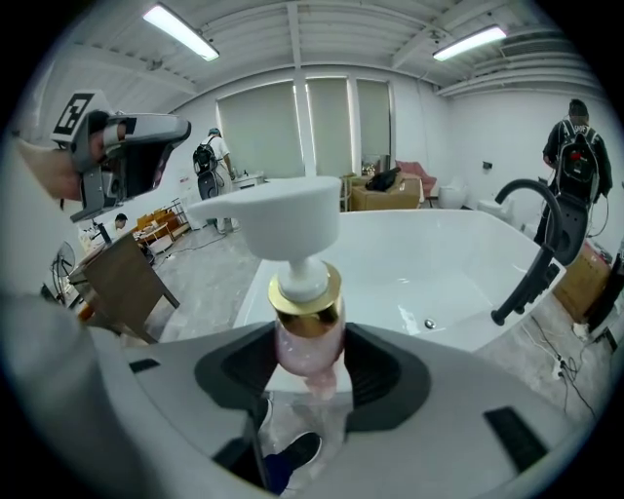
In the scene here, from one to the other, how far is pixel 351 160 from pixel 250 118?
2.270 metres

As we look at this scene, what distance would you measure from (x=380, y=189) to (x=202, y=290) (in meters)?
2.405

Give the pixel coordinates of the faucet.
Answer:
(555, 226)

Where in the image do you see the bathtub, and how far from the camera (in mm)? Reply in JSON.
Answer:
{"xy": [409, 262], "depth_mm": 707}

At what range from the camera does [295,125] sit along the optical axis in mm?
2358

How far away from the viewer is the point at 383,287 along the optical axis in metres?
0.722

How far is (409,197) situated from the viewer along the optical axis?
163.2 cm

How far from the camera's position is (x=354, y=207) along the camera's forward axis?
211.8 cm

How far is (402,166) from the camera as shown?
2.643 m

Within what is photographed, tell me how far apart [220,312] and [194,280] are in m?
0.747

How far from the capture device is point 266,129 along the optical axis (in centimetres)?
235.9

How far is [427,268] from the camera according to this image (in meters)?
0.698

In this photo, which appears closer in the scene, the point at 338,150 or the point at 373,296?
the point at 373,296

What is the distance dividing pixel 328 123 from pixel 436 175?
2.816 m

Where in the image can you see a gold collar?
(308, 307)

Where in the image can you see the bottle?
[309,327]

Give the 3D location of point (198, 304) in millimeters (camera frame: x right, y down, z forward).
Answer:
(-1072, 510, 1113)

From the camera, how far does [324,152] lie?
2686 mm

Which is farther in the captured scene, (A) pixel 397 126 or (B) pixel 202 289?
(A) pixel 397 126

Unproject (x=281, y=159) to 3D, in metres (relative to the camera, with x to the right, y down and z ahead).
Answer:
(-0.668, -1.869, 2.711)

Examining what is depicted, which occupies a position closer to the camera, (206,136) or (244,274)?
(244,274)
